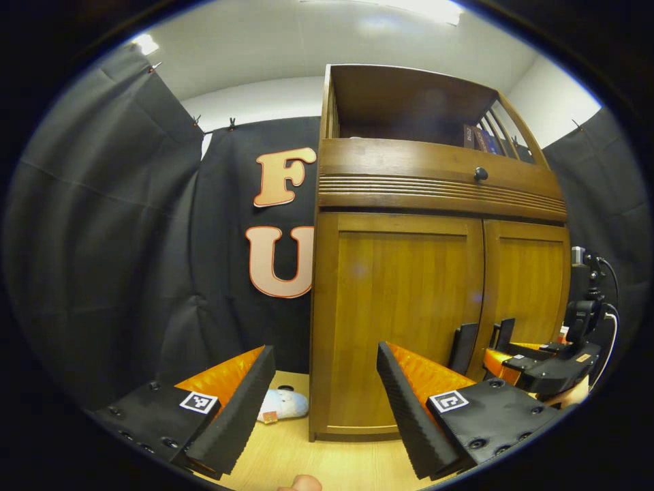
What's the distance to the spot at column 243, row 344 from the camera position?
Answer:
approximately 89.0cm
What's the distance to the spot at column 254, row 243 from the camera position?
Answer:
approximately 89.0cm
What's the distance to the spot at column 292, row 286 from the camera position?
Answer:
approximately 85.1cm
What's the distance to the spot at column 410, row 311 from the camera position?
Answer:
approximately 30.6cm
